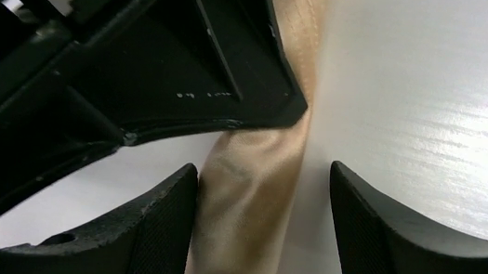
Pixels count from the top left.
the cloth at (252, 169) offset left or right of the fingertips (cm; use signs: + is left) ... 0.3
